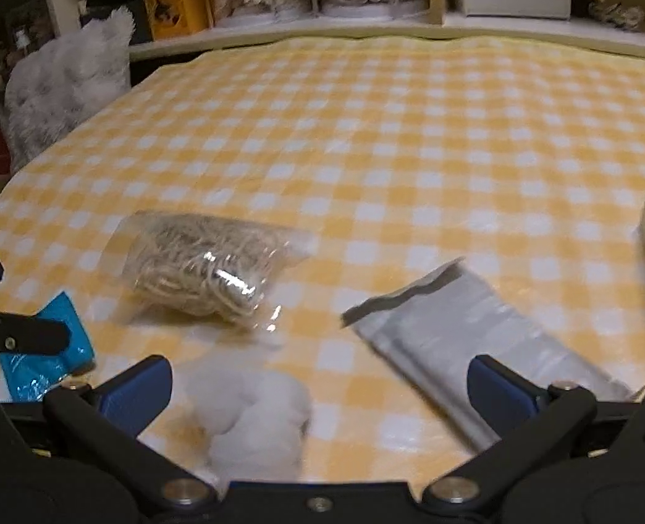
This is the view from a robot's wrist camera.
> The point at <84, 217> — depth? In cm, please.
34.6 cm
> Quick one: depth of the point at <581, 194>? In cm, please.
30.4 cm
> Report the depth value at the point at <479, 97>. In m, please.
0.421 m
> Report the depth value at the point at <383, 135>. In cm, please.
38.6 cm
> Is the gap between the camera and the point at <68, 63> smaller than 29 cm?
No
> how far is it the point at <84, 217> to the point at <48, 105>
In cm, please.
45.2 cm
